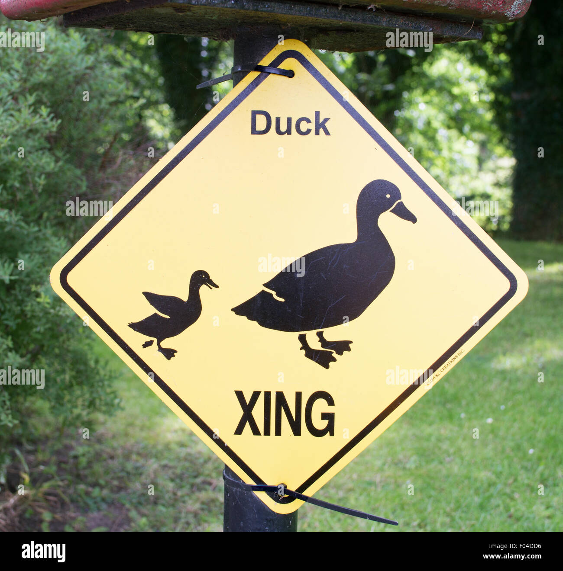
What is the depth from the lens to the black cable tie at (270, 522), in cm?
150.3
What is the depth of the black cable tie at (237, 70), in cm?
149.1
